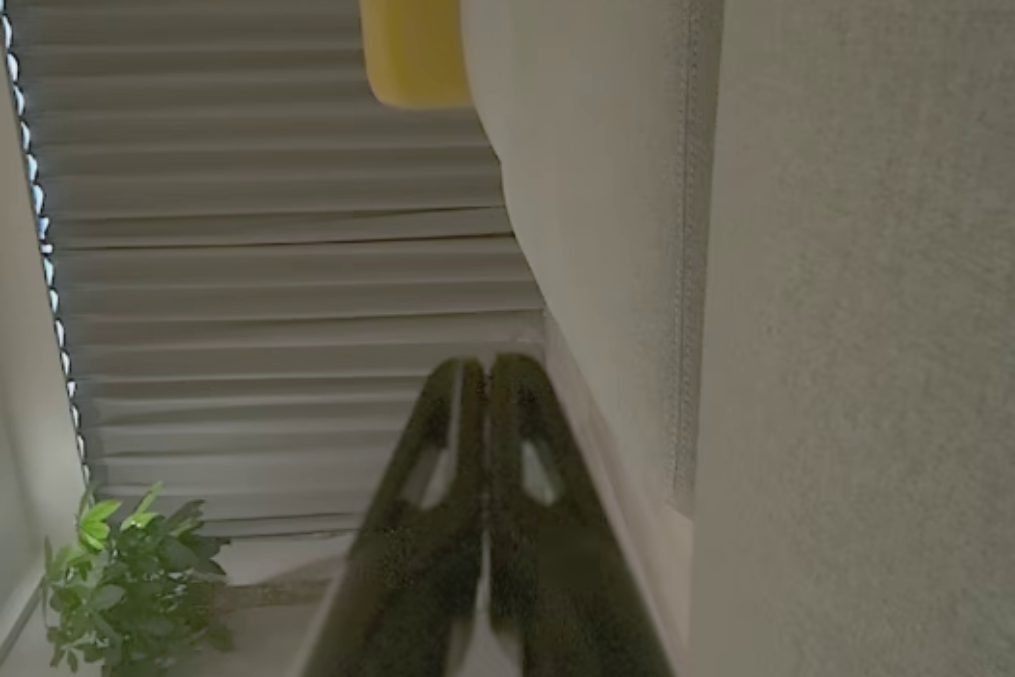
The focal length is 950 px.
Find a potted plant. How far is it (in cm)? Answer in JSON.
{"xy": [130, 593], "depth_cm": 335.0}
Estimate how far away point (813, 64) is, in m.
0.268
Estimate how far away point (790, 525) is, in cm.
28.6
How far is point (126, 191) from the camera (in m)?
3.758
